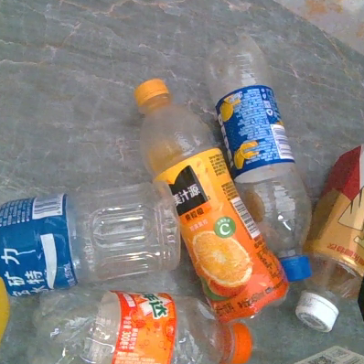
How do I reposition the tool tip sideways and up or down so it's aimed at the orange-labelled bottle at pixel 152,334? 18 mm left / 134 mm down
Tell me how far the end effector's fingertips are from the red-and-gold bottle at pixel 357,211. 271 mm
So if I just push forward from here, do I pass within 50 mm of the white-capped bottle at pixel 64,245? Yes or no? No
